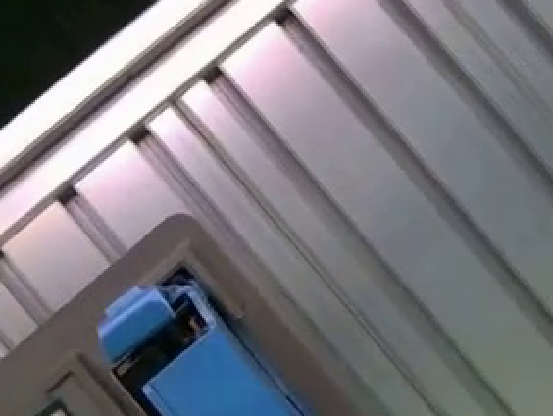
which farther pixel column 401, row 95 or pixel column 71, row 12: Pixel column 71, row 12.
pixel column 287, row 16 observed depth: 13 inches.
pixel column 497, row 273 camera depth: 13 inches.
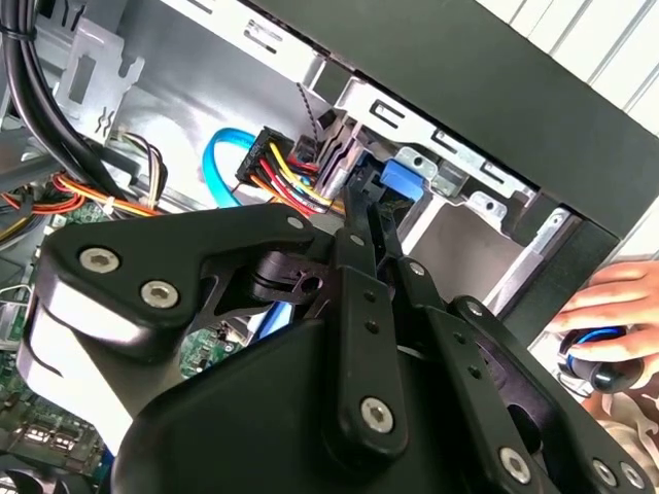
which farther pixel column 619, row 86 or pixel column 380, row 439: Pixel column 619, row 86.
pixel column 522, row 152 observed depth: 6 inches.
pixel column 363, row 97 camera depth: 5 inches.
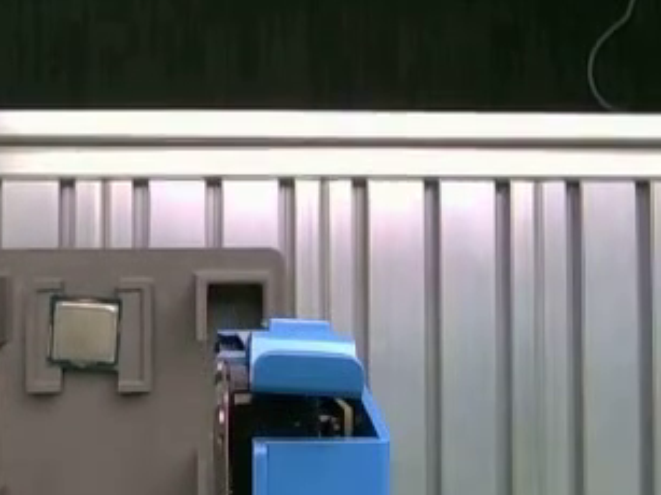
which farther pixel column 580, row 326 or pixel column 524, row 59: Pixel column 524, row 59.
pixel column 313, row 313 observed depth: 18 inches.
pixel column 431, row 382 camera depth: 19 inches.
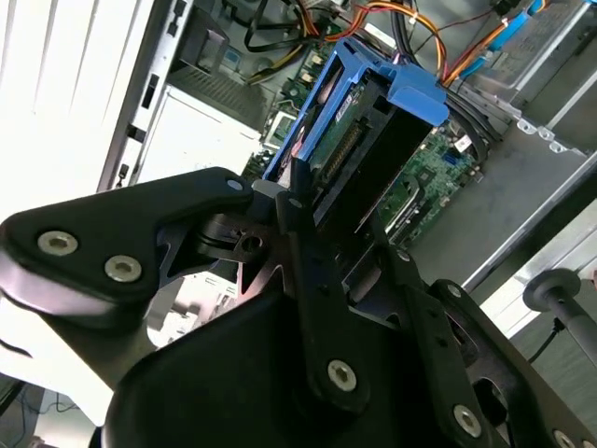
which farther pixel column 135, row 226 or pixel column 192, row 175: Pixel column 192, row 175.
pixel column 111, row 65 observed depth: 10 inches.
pixel column 80, row 155 camera depth: 11 inches.
